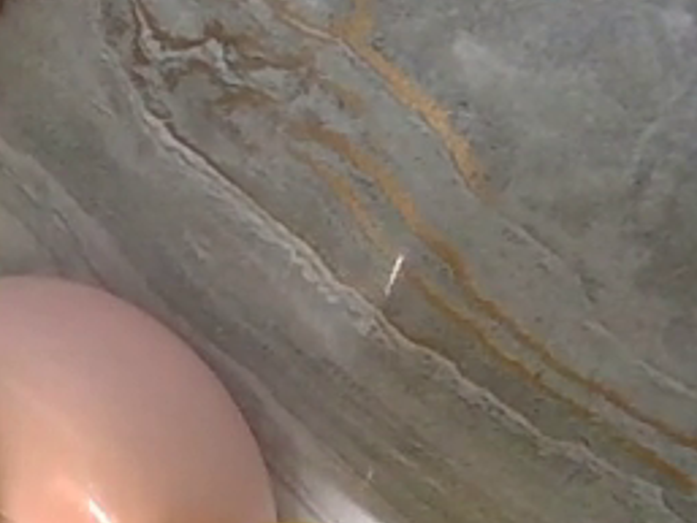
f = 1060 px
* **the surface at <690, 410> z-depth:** 87 mm.
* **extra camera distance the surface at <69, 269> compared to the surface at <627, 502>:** 22 mm.
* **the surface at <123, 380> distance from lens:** 95 mm.
